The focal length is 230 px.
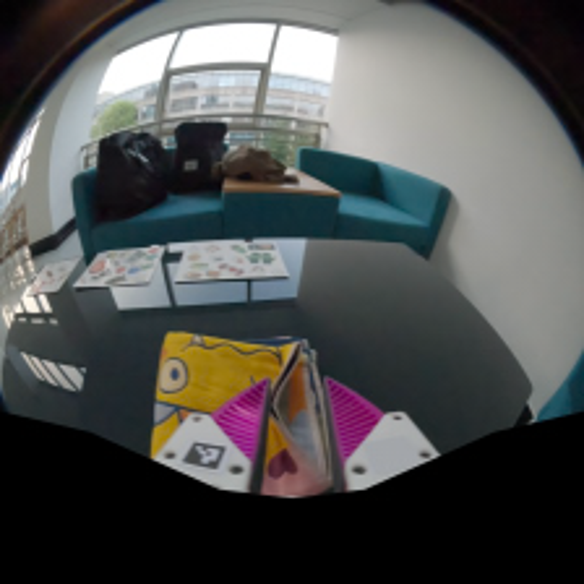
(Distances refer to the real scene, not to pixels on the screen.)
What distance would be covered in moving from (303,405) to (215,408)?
0.084 metres

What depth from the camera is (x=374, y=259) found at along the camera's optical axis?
530mm

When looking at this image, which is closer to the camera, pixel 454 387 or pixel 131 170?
pixel 454 387

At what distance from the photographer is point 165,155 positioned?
88.2cm

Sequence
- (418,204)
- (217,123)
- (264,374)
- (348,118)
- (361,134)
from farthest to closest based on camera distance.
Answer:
(348,118) > (361,134) > (418,204) > (217,123) > (264,374)

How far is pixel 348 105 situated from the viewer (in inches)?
66.24

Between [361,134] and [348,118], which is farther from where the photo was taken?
[348,118]

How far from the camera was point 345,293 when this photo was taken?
0.401m

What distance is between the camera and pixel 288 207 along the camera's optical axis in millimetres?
824

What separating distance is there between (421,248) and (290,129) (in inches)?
88.02

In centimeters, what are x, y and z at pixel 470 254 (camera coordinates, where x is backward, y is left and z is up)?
(-87.6, -90.1, 18.7)

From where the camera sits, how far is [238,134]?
7.253ft

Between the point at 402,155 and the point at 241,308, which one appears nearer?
the point at 241,308

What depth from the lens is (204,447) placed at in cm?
7.2

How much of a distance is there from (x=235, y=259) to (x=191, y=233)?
0.449 m

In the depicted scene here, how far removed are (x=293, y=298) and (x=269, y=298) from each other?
0.038 m

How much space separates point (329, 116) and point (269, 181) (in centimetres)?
212.8

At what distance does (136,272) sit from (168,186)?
0.854 meters

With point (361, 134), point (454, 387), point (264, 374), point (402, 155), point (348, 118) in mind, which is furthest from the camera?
point (348, 118)

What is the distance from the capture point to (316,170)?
1368 millimetres

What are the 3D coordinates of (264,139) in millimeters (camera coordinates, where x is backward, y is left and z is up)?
(-2316, 339, 1847)

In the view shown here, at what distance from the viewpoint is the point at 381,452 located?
68 mm

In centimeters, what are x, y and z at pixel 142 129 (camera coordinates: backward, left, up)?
(-175.5, 187.9, 202.6)
